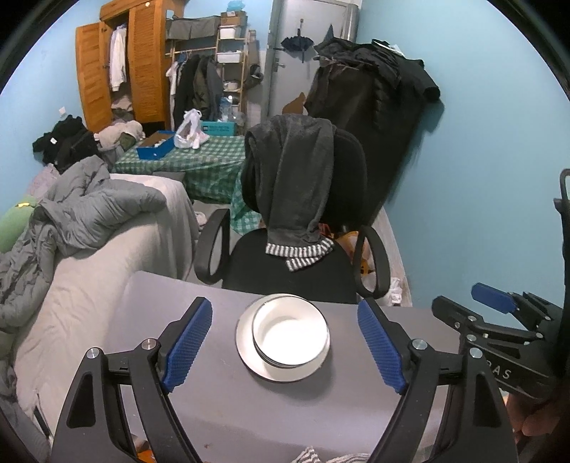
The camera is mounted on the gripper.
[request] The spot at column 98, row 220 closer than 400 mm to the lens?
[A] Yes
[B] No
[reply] [B]
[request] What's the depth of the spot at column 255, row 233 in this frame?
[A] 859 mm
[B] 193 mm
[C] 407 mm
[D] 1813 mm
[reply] [A]
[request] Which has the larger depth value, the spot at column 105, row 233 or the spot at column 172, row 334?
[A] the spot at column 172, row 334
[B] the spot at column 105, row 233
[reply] [B]
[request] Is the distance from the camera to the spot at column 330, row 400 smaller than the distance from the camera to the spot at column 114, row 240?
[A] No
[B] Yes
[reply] [B]
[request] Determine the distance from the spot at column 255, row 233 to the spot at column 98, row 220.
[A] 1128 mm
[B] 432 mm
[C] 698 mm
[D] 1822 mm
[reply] [C]
